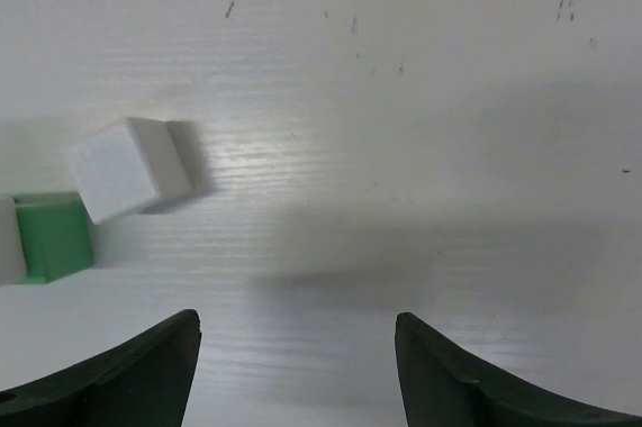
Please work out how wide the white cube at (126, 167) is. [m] ~0.039m.
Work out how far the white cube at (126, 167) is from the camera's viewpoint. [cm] ~15.7cm.
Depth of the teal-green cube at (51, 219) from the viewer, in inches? ~6.6in.
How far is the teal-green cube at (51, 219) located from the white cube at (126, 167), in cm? ~4.0cm.
